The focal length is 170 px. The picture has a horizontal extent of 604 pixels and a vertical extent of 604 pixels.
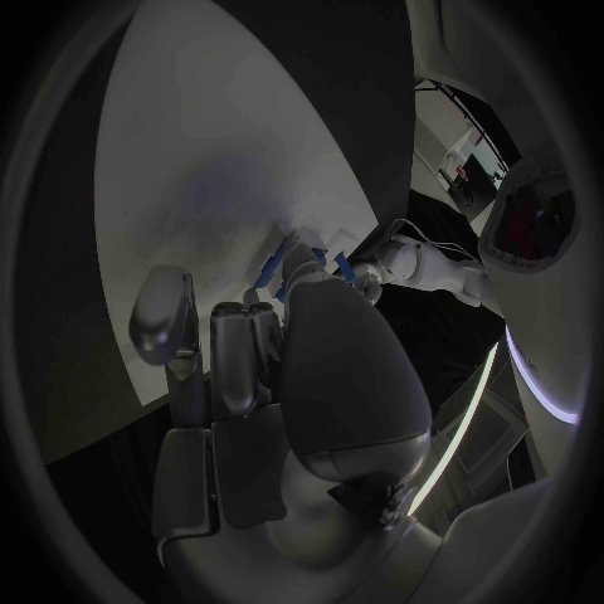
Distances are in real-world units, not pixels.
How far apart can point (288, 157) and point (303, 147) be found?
0.010m

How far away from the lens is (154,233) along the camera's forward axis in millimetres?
61

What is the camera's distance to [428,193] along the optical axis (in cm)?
104.3

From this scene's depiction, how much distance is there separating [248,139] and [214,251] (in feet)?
0.194

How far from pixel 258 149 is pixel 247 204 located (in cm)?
2.8

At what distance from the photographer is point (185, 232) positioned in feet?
0.244

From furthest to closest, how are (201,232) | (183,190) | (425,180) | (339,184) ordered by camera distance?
(425,180), (339,184), (201,232), (183,190)

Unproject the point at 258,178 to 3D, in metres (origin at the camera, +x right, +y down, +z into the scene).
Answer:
(-0.021, -0.053, 0.081)

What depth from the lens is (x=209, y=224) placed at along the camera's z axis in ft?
0.270

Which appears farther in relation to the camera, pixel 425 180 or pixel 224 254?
pixel 425 180

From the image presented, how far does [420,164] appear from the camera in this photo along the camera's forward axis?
1.025m

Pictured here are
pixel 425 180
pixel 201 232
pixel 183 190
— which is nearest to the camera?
pixel 183 190

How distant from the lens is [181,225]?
2.77 inches

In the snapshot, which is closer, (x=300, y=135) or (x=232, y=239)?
(x=300, y=135)

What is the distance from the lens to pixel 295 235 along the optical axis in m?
0.137

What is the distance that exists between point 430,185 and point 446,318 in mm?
877

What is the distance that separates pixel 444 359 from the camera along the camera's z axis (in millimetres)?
940

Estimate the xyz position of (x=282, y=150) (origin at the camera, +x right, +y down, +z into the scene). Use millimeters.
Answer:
(-8, -64, 76)

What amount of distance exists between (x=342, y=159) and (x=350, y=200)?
0.062m

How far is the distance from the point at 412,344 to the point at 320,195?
1.164 meters

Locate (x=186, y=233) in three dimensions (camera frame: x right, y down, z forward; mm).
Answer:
(-58, -29, 76)

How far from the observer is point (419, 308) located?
0.992 m
